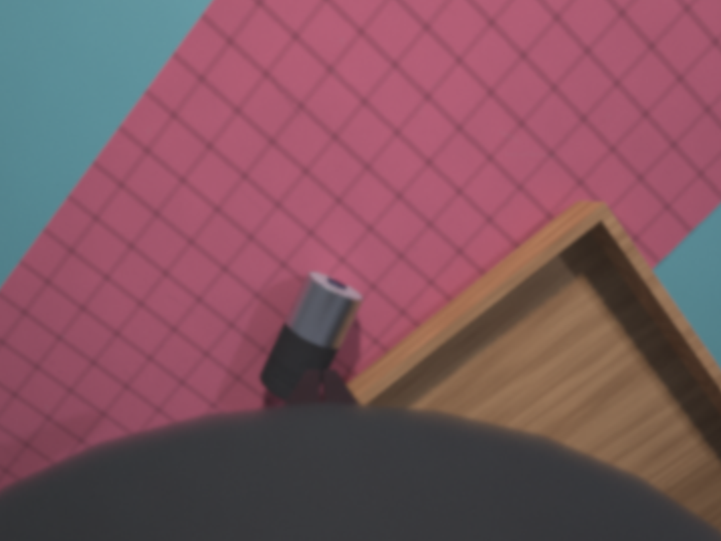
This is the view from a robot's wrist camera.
Prompt: Which is closer to your fingertips, the surface at (247, 352) or the battery?
Response: the battery

